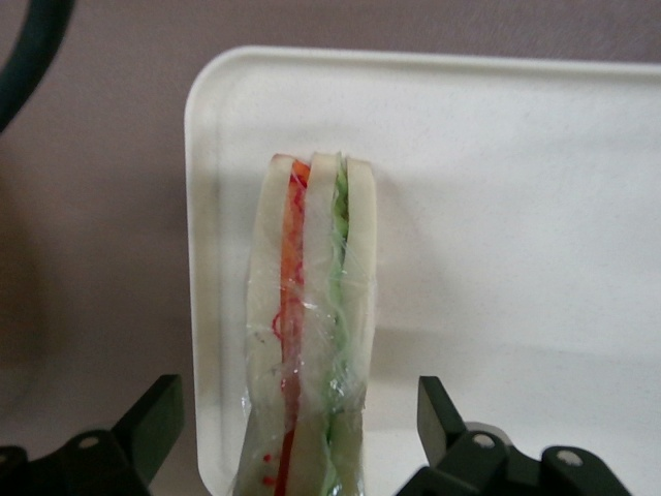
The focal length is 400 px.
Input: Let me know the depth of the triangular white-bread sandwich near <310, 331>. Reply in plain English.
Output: Close to 14.9 cm.
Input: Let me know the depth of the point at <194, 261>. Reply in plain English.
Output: Close to 20.7 cm.
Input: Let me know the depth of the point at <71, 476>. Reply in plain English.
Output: Close to 9.0 cm.
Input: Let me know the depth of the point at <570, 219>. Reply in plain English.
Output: Close to 17.2 cm.
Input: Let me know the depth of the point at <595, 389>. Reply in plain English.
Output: Close to 19.0 cm.
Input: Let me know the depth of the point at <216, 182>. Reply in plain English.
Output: Close to 20.1 cm.
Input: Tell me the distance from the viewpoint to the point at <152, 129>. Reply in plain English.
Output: I'd say 20.3 cm.
